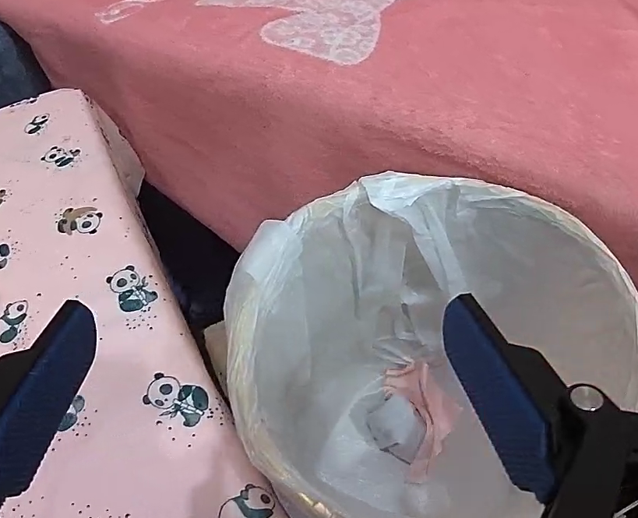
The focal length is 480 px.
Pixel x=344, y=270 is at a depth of 34.9 cm.
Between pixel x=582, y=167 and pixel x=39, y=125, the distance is 46.5 cm.
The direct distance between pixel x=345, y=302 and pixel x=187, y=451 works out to 19.0 cm.
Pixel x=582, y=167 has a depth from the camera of 29.8 cm.
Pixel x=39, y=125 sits 38.7 cm from the camera.
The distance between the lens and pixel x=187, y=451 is 21.9 cm.
